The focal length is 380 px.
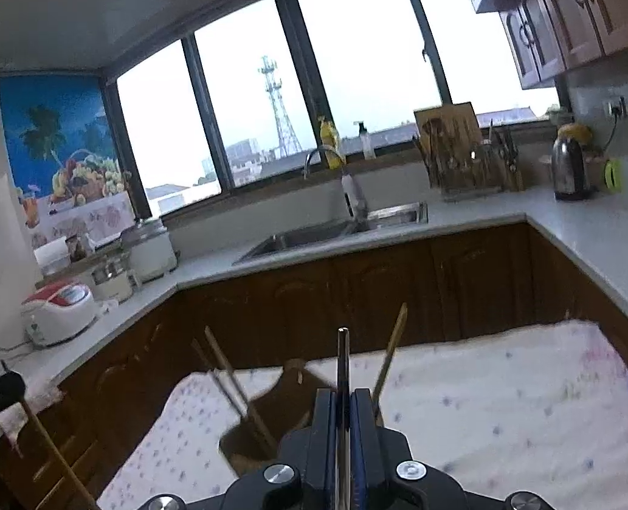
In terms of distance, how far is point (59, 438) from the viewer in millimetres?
861

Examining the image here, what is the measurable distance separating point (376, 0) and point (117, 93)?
5.815 ft

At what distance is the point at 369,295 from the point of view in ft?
4.54

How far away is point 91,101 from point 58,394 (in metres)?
1.97

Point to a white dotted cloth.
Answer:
[512, 420]

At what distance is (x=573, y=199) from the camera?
110.9cm

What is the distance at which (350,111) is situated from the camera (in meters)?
1.92

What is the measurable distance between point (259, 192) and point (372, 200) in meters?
0.62

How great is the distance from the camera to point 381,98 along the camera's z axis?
1.86 meters

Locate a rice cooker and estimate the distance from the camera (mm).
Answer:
[56, 310], 1184 mm

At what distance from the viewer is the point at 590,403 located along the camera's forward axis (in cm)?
35.6

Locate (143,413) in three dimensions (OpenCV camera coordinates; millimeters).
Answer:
(-663, 579, 1227)

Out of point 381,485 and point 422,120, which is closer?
point 381,485

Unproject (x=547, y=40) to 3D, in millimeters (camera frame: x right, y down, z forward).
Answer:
(860, -862, 1054)

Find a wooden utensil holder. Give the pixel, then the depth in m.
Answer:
(269,420), 0.365 m

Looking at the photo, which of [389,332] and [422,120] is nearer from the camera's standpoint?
[389,332]

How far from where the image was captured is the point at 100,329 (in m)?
1.26

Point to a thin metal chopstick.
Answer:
(343, 493)

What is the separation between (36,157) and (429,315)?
7.049ft

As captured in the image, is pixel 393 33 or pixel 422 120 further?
pixel 393 33

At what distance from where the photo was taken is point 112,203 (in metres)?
2.15
